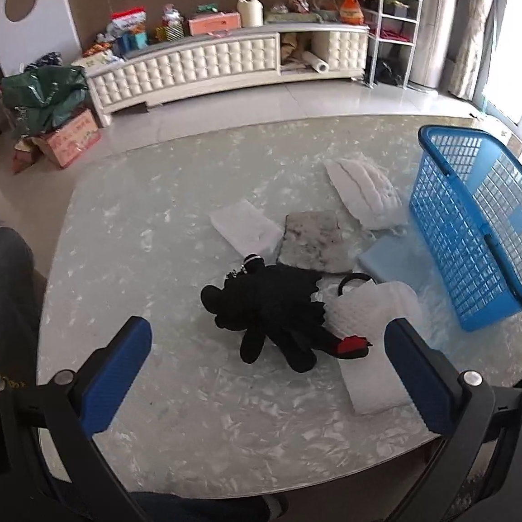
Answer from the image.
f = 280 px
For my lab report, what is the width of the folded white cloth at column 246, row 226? Just about 0.07m.
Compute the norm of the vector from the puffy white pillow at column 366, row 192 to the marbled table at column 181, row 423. Around 0.36m.
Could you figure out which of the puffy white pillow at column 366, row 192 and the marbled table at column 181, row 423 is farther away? The more distant is the puffy white pillow.
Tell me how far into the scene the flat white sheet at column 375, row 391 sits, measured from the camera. Its depth is about 0.21m.
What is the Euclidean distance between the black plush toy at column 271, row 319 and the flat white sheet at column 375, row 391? About 0.12m, straight-line.
